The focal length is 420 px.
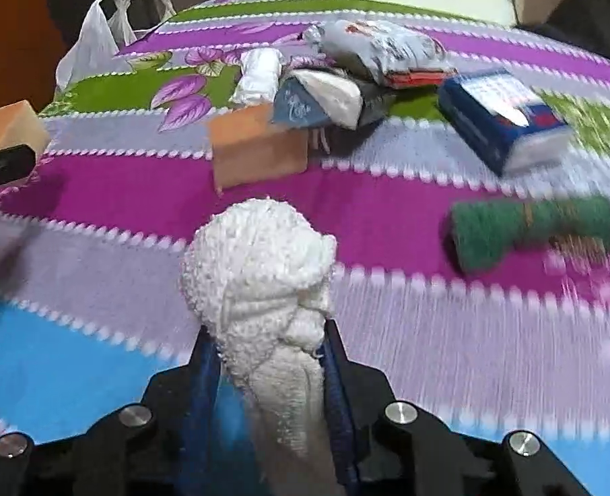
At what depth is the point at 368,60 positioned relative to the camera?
0.751ft

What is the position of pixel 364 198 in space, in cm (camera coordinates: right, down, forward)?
(3.0, -2.5, 20.5)

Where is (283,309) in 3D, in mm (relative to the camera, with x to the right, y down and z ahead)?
(-5, 15, 99)

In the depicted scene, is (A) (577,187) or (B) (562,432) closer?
(B) (562,432)

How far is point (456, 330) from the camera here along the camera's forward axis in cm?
15.7

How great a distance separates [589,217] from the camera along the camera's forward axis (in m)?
0.160

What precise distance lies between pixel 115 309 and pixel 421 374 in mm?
139

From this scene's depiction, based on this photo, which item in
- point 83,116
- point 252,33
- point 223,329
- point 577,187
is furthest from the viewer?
point 252,33

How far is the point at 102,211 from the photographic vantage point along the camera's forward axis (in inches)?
8.68

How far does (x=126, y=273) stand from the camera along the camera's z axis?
0.191 metres

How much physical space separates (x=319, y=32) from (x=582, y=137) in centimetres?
19.4

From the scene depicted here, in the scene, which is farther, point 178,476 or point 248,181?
point 248,181

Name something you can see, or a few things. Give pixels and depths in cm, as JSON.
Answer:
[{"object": "white cloth wad", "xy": [265, 277], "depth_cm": 10.0}]

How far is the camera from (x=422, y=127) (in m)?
0.235

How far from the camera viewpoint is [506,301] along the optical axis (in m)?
0.161

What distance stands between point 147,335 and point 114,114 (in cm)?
20.3

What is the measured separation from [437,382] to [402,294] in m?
0.041

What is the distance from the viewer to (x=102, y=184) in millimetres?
236
